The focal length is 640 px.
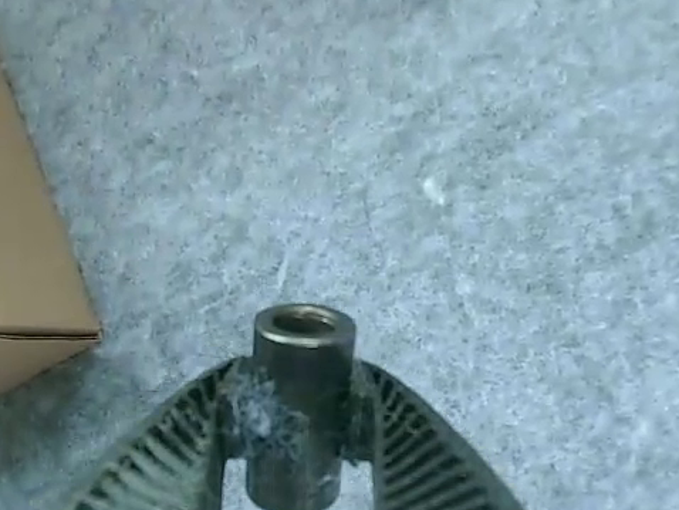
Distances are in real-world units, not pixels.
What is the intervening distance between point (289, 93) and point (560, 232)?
0.097 m

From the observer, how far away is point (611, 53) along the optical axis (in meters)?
0.186

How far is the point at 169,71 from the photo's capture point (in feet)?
0.739

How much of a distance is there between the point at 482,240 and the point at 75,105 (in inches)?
6.08

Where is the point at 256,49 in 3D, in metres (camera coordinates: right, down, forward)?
(-0.028, -0.070, 0.217)

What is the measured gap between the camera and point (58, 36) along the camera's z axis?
0.241m

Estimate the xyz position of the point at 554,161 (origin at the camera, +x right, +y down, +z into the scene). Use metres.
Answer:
(0.062, -0.027, 0.186)

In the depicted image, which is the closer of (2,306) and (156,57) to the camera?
(2,306)

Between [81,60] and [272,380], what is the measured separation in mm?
181

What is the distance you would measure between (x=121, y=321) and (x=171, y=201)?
0.146 ft

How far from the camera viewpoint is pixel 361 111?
0.204 metres

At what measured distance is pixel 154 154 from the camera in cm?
22.3

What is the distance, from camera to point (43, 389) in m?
0.223

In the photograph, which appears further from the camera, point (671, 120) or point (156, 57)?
point (156, 57)

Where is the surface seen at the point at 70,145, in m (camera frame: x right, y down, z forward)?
(-0.098, -0.040, 0.233)

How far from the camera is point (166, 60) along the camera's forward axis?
0.742ft

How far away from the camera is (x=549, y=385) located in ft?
0.587

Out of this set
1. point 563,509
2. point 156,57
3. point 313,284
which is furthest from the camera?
point 156,57

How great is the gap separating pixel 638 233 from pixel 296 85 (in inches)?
4.48

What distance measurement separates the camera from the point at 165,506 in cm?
8.3

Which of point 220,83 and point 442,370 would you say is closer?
point 442,370

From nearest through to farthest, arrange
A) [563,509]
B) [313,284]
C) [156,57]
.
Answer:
[563,509], [313,284], [156,57]

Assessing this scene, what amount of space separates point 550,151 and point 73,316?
6.22 inches
